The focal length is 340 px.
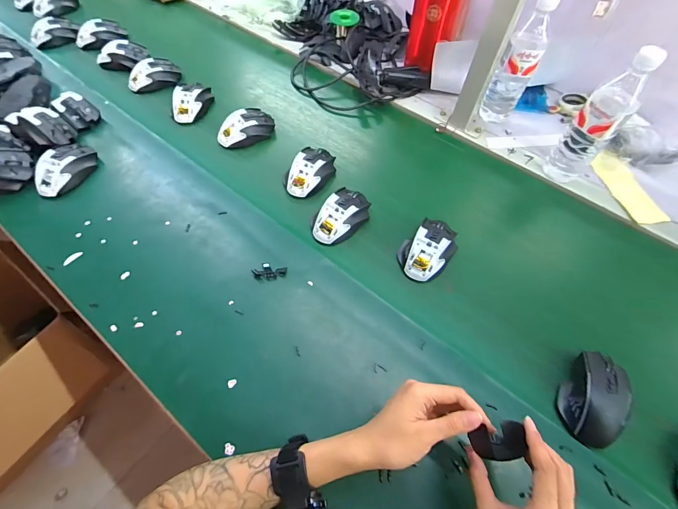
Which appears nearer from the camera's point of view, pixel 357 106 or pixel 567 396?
pixel 567 396

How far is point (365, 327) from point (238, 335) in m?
0.178

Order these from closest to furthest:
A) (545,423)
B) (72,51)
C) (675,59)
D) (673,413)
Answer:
1. (545,423)
2. (673,413)
3. (72,51)
4. (675,59)

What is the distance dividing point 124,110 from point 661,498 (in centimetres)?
105.6

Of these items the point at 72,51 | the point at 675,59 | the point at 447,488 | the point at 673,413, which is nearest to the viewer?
the point at 447,488

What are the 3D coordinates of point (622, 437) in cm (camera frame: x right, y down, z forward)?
(34.8, 22.5, 43.3)

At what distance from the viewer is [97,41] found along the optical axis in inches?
32.68

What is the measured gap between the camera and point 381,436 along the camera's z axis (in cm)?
32.7

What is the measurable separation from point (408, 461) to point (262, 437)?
0.189 m

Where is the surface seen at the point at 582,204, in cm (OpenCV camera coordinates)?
(44.0, -9.1, 63.4)

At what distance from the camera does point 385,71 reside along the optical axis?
75.4 cm

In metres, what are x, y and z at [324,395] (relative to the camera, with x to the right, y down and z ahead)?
(-0.019, 0.183, 0.445)

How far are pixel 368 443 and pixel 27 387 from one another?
90.8 centimetres

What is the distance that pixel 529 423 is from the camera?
33.1 cm

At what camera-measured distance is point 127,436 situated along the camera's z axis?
41.89 inches

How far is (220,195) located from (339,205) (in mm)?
218

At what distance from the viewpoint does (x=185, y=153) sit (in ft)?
2.191

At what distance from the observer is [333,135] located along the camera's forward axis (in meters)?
0.705

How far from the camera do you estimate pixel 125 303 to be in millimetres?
496

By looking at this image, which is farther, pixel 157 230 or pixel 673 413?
pixel 673 413

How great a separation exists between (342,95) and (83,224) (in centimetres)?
59.9

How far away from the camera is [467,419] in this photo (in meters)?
0.326

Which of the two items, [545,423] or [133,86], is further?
[133,86]
